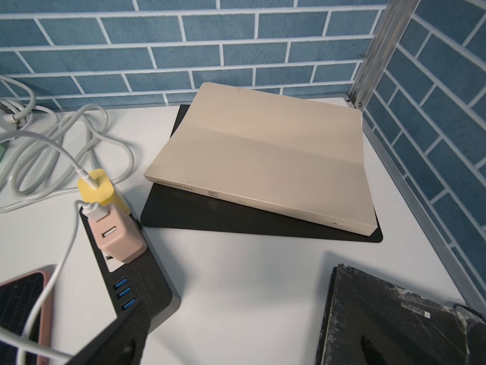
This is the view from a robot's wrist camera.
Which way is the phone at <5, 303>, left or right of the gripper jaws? left
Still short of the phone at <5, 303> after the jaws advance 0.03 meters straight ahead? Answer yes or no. yes
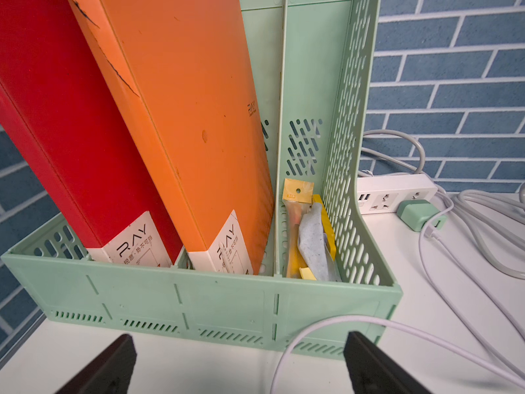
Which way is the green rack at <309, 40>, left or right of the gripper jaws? right
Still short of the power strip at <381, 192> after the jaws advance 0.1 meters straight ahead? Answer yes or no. yes
